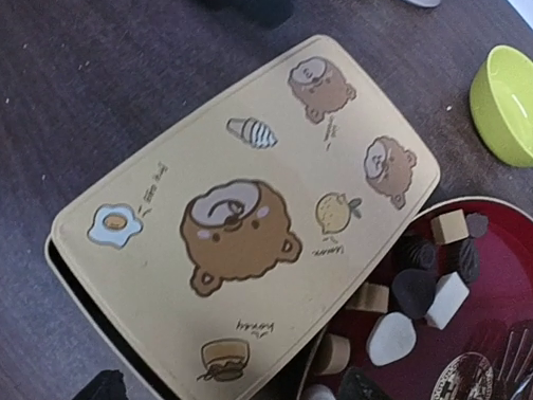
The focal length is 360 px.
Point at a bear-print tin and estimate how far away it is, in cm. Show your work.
Pixel: (216, 250)
Endpoints: (172, 128), (328, 319)
Apparent size = √((328 - 172)² + (319 - 128)²) = 247 px
True size ≈ 11.3 cm
Distance from the camera = focal length × true size / apparent size = 360 × 11.3 / 247 = 16.5 cm
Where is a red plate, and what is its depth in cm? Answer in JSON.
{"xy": [514, 289], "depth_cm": 22.8}
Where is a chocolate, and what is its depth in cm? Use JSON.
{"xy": [414, 285], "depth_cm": 19.9}
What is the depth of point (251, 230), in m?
0.16
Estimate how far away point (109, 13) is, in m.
0.25
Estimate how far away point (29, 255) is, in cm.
19.7
